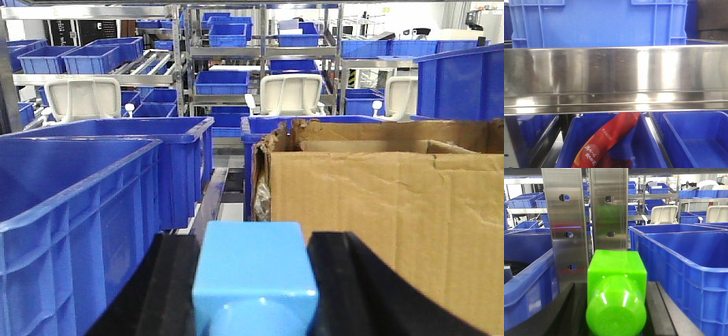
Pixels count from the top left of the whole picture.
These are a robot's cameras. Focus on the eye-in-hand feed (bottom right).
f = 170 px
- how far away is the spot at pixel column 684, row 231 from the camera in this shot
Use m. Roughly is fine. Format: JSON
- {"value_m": 0.98}
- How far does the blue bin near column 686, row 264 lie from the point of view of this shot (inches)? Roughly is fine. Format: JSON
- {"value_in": 11}
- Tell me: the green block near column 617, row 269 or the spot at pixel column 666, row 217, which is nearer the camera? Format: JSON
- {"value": "green block near column 617, row 269"}
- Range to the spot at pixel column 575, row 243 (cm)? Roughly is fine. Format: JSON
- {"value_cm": 24}
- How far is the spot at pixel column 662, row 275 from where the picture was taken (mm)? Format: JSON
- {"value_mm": 405}
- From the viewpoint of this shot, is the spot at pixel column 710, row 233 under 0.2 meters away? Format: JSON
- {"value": false}
